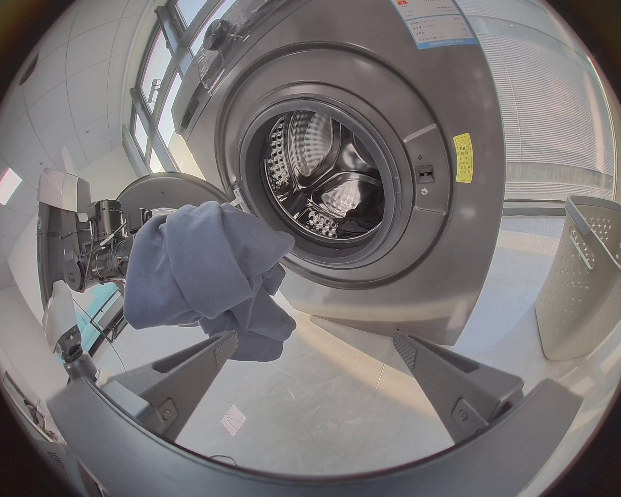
- depth to the surface at [425, 164]: 16.3 cm
- the surface at [343, 354] vs the surface at [184, 197] nearer camera: the surface at [184, 197]
- distance between the surface at [184, 197] and the surface at [245, 372]: 63.1 cm
- d_depth(the surface at [245, 372], the surface at [390, 248]): 26.1 cm
- the surface at [311, 100] depth (from camera): 17.5 cm
- the surface at [228, 190] distance from lens: 39.2 cm
